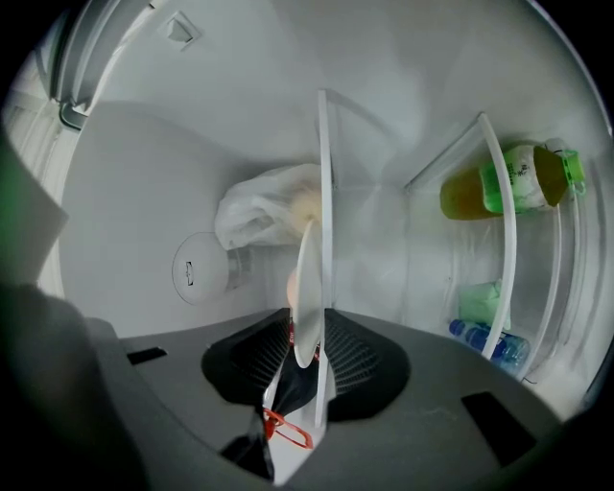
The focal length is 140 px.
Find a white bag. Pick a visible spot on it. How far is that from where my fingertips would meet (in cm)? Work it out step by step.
Where the fingertips would meet: at (298, 311), depth ~ 10.7 cm
White bag: at (261, 210), depth ~ 22.5 cm
Ahead = object depth - fingertip depth = 22.5 - 10.7 = 11.8 cm
Right of the fingertips ~ -6.7 cm
Down from the fingertips ~ -10.6 cm
Total distance = sqrt(ahead**2 + right**2 + down**2) = sqrt(11.8**2 + (-6.7)**2 + (-10.6)**2) = 17.2 cm
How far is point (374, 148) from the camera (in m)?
0.198
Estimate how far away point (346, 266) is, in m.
0.383
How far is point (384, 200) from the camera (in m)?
0.355
